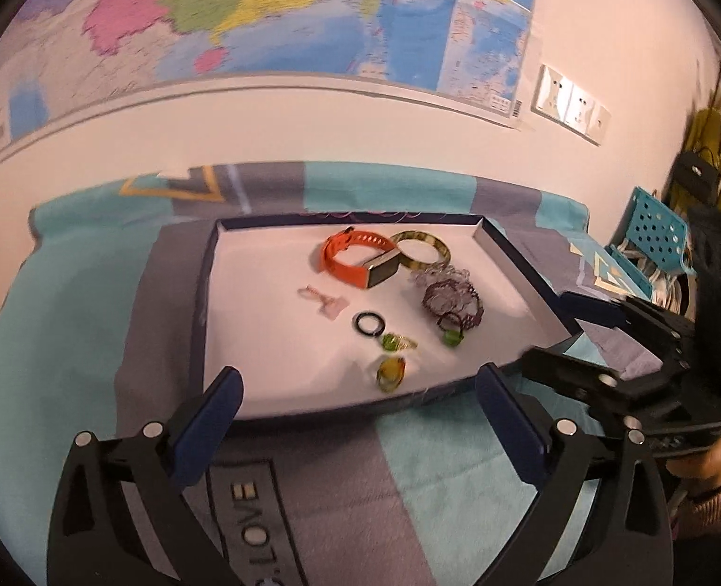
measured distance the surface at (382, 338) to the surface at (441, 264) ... 10.7 cm
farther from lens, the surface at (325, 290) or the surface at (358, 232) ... the surface at (358, 232)
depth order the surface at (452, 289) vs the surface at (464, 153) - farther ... the surface at (464, 153)
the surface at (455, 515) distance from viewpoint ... 12.3 cm
